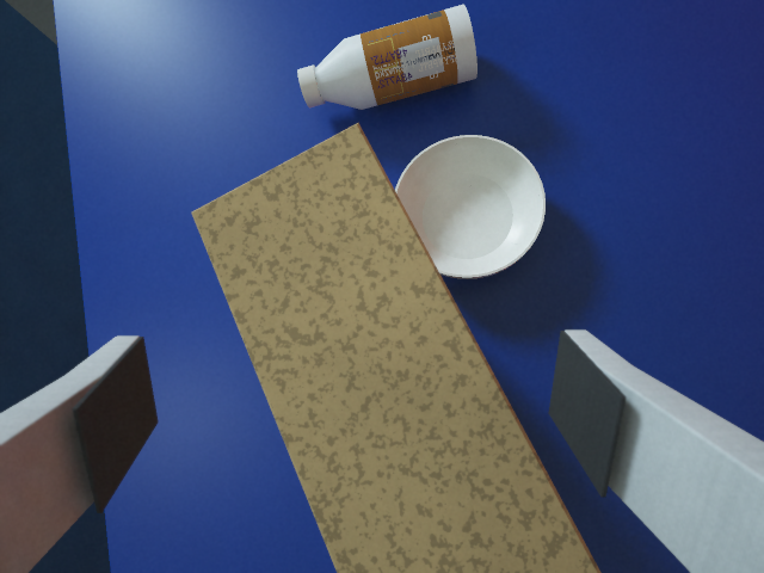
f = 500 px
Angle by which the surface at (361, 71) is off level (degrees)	34
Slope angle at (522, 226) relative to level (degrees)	35
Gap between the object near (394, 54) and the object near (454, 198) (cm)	4.9
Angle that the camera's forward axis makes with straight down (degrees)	15
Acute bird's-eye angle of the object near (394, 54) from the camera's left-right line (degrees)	11
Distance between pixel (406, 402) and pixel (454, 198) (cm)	28.1
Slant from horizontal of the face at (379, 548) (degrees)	0
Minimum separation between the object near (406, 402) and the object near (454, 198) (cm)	1.1
